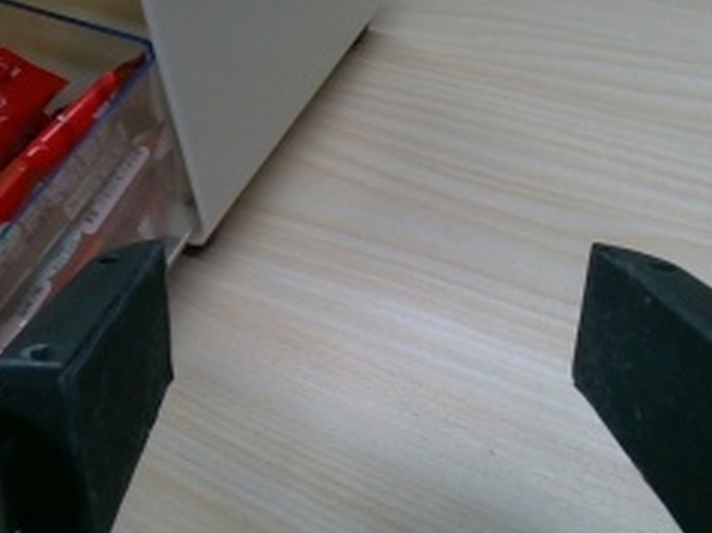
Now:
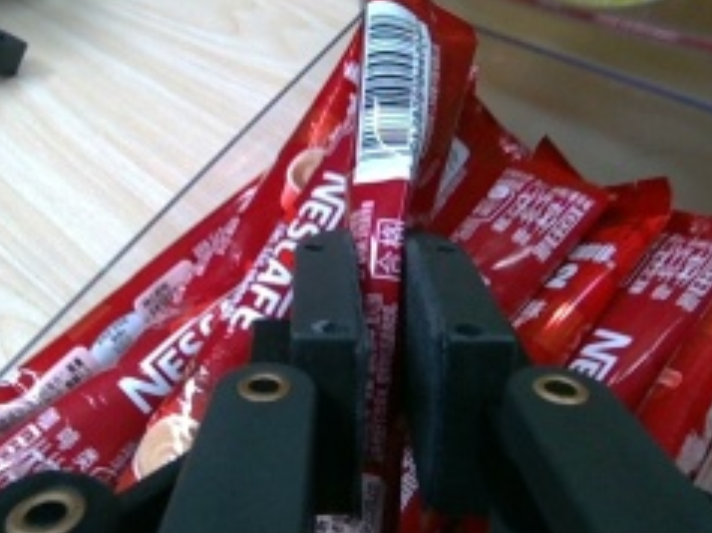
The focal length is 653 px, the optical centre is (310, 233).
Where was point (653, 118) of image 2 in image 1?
[21, 28]
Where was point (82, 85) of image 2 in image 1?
out of view
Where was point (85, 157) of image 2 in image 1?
out of view
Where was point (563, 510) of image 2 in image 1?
on the gripper
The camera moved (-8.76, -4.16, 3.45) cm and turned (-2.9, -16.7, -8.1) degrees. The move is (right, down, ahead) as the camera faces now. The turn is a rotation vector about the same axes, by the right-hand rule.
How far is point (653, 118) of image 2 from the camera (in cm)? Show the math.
Same point in image 1: (21, 28)
Lens distortion: small
Corrected for the turn = (21, 28) rotated by (2.9, 16.7, 8.1) degrees = (256, -16)
Shift in x = 256 − 653 = -397 px
Pixels from centre = 256 − 310 = -54 px
Depth = (focal length × move right − pixels from centre × move ahead) ÷ shift = (653 × (-8.76) − (-54) × 3.45) ÷ (-397) = (-5720.28 − (-186.3)) ÷ (-397) = -5533.98 ÷ (-397) = 13.9 cm
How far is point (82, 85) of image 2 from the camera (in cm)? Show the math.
Same point in image 1: out of view, so can't triangulate
Estimated depth ≈ 32.1 cm
